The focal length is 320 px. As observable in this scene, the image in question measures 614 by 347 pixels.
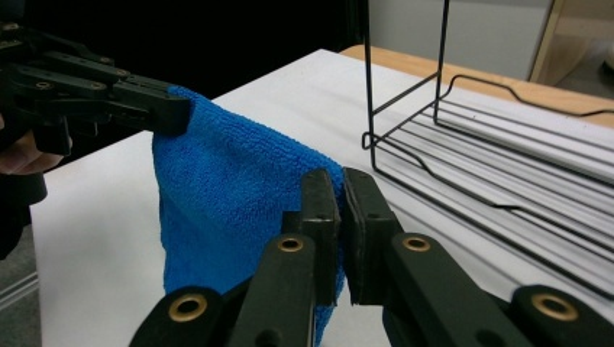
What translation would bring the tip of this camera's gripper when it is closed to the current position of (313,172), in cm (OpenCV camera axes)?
(-0.6, -0.7, 0.0)

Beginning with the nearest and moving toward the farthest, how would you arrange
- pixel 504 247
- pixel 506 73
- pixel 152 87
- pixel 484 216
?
pixel 152 87 → pixel 504 247 → pixel 484 216 → pixel 506 73

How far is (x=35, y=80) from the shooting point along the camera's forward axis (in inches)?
6.18

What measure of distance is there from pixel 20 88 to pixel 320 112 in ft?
1.053

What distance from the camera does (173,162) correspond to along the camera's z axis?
0.597 ft

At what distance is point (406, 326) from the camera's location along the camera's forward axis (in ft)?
0.210

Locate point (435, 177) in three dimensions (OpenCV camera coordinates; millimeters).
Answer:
(122, 4, 297)

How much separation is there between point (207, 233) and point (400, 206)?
0.175m

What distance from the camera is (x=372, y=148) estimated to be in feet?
0.988

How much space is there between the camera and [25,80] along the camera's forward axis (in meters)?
0.155

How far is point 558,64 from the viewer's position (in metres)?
1.361

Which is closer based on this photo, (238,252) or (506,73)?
(238,252)

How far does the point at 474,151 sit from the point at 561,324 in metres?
0.302

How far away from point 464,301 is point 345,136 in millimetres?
330

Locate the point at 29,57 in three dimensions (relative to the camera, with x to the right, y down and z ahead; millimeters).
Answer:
(-160, -67, 180)

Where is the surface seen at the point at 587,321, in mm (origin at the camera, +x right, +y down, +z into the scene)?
(44, 23, 49)

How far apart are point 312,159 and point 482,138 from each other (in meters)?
0.279

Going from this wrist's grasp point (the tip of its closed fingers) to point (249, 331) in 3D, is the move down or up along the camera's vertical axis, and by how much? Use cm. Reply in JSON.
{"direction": "down", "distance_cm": 1.7}

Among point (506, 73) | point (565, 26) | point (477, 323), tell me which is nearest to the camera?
point (477, 323)

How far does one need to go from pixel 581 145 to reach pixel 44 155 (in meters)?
0.443

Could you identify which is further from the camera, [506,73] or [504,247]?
[506,73]

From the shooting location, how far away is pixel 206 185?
16.8cm

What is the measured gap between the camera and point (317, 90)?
0.478m

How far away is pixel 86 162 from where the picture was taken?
1.384ft

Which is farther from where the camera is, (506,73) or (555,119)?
(506,73)

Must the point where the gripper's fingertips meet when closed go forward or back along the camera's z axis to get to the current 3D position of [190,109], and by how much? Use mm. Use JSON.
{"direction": "forward", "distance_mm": 69}

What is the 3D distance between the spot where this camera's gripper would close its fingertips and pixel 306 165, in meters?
0.017
